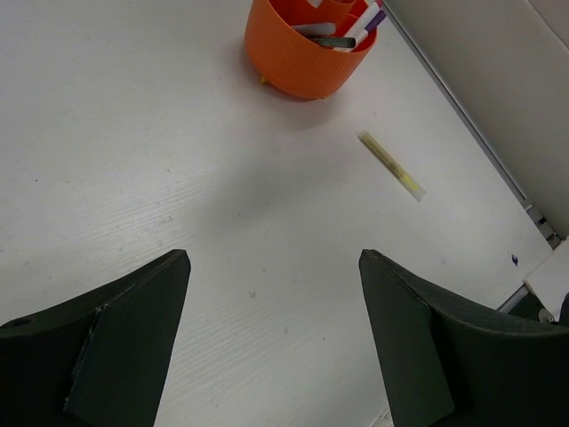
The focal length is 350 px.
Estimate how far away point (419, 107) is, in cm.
55.1
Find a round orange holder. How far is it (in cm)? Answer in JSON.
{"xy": [307, 70], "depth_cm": 39.1}
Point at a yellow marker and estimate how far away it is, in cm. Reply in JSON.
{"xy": [366, 138], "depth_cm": 47.1}
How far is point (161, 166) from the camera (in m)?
0.344
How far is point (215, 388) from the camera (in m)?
0.284
